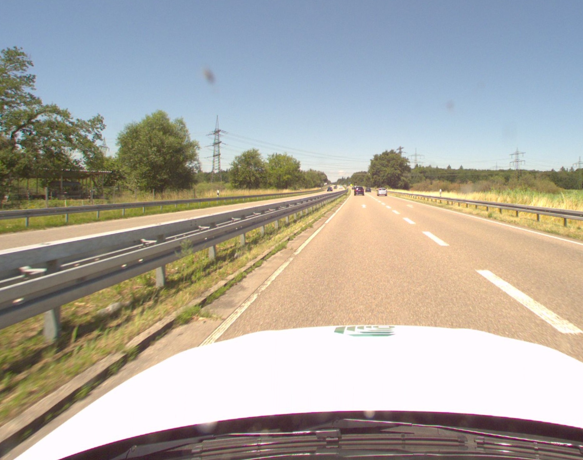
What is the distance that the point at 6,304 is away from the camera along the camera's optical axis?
11.5 ft

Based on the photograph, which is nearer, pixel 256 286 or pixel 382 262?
pixel 256 286

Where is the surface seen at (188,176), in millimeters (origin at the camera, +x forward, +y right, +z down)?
(51210, -12825, -7013)

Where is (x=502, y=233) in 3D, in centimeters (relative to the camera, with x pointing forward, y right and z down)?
(1131, 694, 16)

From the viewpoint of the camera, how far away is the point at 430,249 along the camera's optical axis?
877 centimetres

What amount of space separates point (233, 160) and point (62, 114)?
42.8 metres

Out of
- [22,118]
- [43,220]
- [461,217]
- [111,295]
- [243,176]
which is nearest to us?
[111,295]

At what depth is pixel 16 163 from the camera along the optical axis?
3323 cm

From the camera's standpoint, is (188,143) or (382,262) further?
(188,143)

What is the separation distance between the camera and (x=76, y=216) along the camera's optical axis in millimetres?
21609

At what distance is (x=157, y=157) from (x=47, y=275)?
45.3 m

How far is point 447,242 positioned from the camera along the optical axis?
31.7 ft

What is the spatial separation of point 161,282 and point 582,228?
1221 cm

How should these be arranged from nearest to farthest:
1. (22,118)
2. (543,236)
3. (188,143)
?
1. (543,236)
2. (22,118)
3. (188,143)

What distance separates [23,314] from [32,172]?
128ft

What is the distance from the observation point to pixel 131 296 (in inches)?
218

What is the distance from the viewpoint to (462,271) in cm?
639

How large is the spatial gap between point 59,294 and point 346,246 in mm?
6743

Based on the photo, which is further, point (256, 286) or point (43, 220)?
point (43, 220)

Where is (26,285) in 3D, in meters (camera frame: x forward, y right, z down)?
(4.36, -2.56, 0.51)

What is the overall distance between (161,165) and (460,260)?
4756 cm

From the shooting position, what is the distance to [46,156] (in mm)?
44277

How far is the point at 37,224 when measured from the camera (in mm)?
18448
